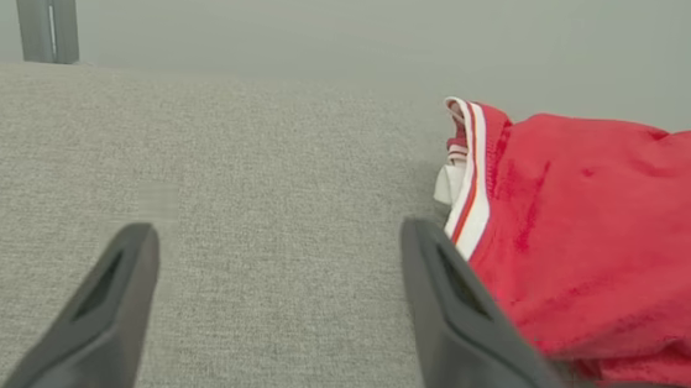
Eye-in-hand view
Tell me the distance from the viewpoint to the spot at pixel (33, 257).
0.261 meters.
How far is the spot at pixel (41, 132) away from the spot at pixel (645, 244)?
0.327 meters.
Which is farther out, the spot at pixel (397, 383) or the spot at pixel (296, 129)?
The spot at pixel (296, 129).
Which one is more distant from the lens: the spot at pixel (41, 132) or the spot at pixel (645, 244)?
The spot at pixel (41, 132).
